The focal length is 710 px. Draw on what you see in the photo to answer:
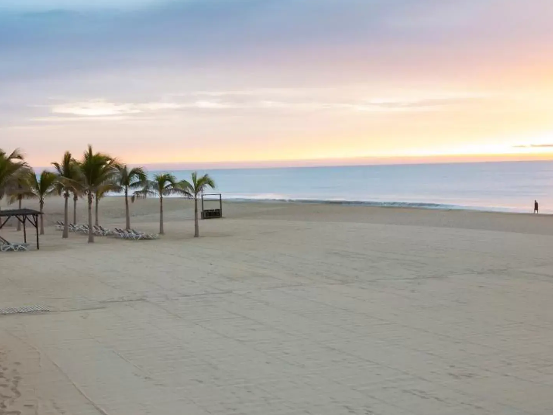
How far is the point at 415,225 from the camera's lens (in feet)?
116

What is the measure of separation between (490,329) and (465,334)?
0.64 meters

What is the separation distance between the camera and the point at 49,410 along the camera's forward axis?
7.22 m

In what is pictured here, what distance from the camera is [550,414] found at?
279 inches

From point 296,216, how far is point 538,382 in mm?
36874

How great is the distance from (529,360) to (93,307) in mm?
7910

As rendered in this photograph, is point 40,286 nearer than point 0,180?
Yes

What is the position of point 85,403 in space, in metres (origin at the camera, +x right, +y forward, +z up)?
(-1.98, 7.44, -2.02)

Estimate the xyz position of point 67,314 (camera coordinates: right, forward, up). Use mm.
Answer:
(-3702, 12665, -1881)

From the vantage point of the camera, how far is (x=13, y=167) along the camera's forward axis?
3299 centimetres

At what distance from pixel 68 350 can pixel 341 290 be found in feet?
21.9

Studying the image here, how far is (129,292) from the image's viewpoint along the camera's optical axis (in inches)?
594

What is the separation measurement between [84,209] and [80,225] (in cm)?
1601

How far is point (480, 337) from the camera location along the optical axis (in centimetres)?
1050

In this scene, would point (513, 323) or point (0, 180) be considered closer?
point (513, 323)

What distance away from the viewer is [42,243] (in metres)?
30.2

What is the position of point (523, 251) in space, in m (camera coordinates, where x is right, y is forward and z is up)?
(7.76, 22.26, -1.37)

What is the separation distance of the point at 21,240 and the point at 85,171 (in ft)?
15.0

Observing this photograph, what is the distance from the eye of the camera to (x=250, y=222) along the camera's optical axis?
40244mm

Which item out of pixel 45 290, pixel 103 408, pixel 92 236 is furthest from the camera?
pixel 92 236

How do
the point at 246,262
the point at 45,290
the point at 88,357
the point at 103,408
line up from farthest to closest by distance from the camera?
the point at 246,262 → the point at 45,290 → the point at 88,357 → the point at 103,408

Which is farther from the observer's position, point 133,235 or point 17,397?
point 133,235

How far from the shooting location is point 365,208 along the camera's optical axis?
173 ft
